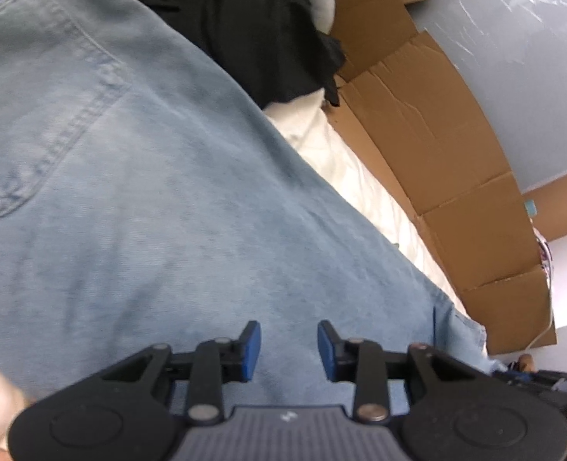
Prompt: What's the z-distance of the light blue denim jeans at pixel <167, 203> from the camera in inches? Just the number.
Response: 7

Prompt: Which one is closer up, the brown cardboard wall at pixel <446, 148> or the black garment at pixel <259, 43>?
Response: black garment

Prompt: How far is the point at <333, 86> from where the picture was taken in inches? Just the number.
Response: 17

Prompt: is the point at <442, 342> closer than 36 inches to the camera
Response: Yep.

